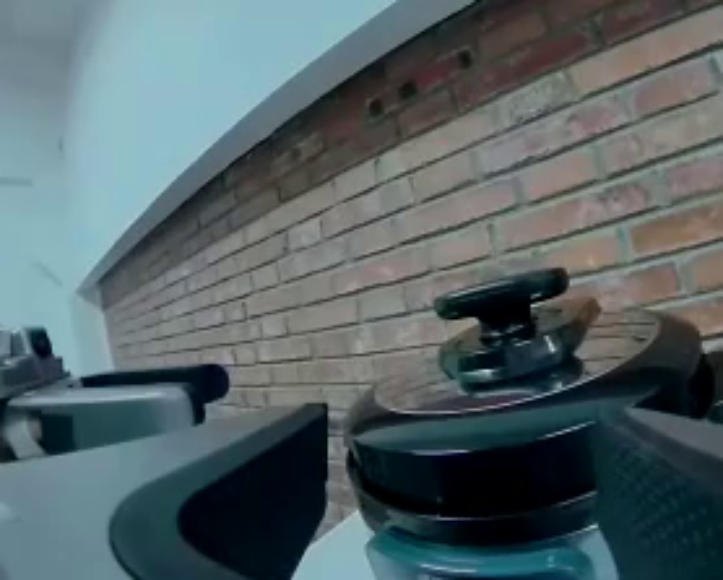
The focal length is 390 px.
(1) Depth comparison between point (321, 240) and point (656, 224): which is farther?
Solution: point (321, 240)
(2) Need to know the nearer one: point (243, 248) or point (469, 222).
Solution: point (469, 222)
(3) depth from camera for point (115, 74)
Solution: 1.321 m
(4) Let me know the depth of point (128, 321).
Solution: 1.881 m
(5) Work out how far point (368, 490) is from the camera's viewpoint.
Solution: 0.220 m
